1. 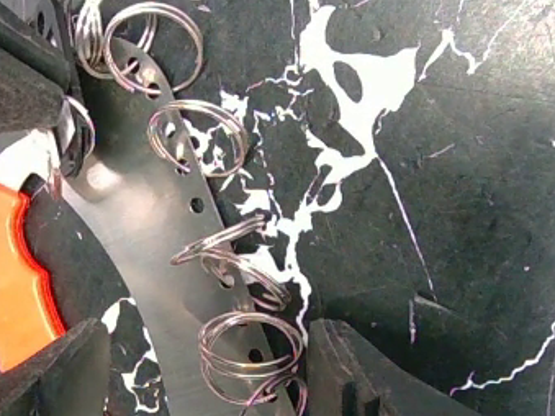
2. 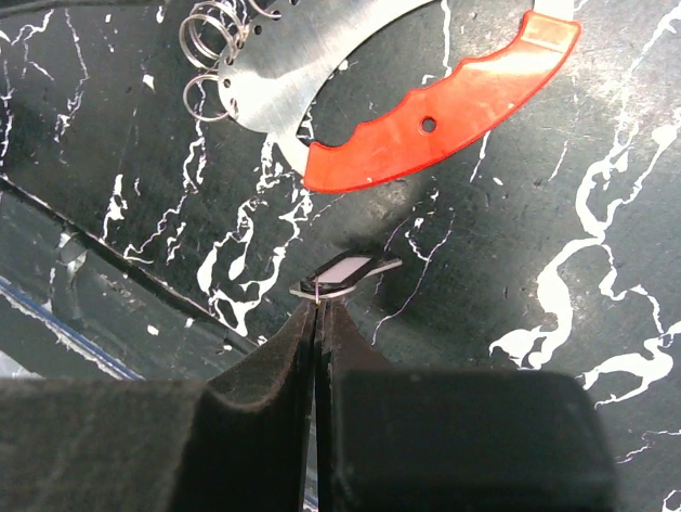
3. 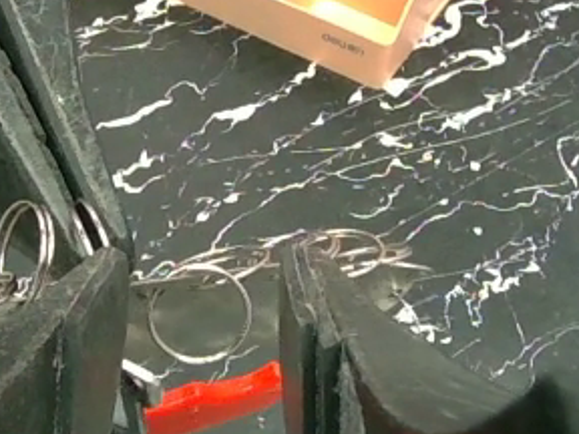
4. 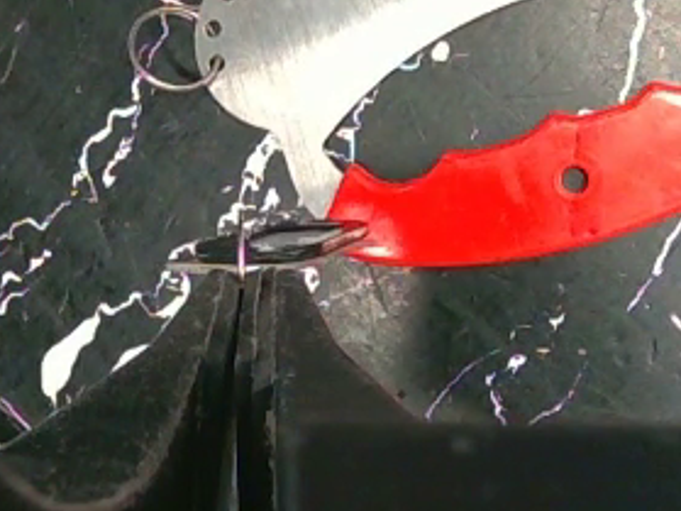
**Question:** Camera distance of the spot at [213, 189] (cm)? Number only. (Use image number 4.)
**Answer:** 23.6

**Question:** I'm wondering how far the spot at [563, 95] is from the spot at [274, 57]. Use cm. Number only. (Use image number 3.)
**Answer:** 19.7

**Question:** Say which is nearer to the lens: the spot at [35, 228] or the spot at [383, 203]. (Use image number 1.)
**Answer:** spot at [383, 203]

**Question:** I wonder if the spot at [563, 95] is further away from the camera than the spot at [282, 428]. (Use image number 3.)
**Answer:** yes

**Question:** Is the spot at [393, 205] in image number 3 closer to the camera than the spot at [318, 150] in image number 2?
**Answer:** no

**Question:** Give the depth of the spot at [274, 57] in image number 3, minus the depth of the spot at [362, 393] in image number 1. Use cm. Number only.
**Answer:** 45.2

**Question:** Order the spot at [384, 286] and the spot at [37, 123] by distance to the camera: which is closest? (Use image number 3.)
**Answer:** spot at [37, 123]

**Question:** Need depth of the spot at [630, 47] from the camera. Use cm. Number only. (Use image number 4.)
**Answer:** 21.0

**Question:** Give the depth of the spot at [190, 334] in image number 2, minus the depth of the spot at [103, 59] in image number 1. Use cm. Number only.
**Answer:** 8.1

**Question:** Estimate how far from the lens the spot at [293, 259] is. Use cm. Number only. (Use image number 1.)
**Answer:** 15.3

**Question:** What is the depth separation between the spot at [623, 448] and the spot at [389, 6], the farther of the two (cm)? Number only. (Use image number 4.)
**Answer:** 18.3

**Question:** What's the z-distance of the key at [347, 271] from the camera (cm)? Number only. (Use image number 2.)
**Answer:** 16.7

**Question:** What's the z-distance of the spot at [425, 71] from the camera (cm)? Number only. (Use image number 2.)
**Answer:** 16.7

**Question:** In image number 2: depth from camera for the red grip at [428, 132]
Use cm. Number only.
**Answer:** 17.1

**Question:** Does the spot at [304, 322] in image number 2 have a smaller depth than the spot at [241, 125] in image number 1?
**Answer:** yes

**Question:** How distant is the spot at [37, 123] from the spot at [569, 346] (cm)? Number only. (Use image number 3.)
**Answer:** 34.6

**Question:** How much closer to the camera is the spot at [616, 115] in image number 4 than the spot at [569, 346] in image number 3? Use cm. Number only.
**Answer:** 22.2

